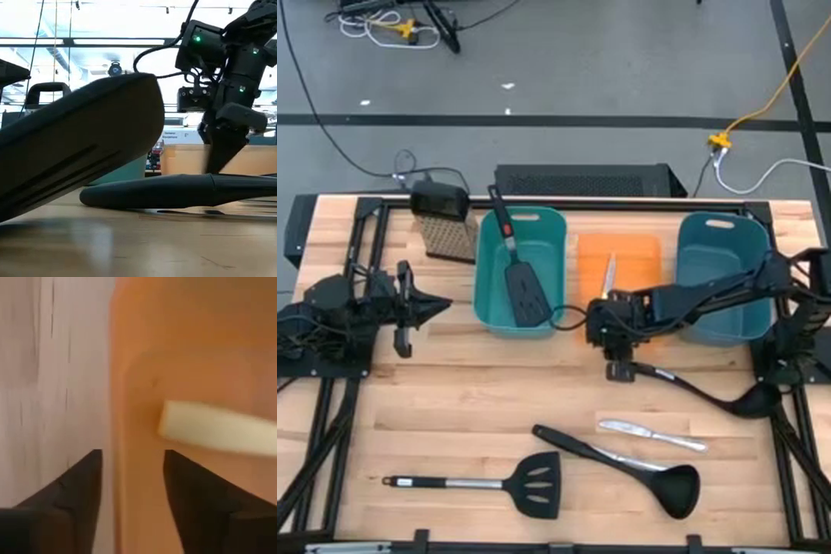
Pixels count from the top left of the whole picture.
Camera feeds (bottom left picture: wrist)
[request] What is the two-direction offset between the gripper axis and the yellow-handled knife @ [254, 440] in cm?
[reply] It needs 6 centimeters to the right and 0 centimeters up.
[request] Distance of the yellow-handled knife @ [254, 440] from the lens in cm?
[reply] The depth is 12 centimeters.
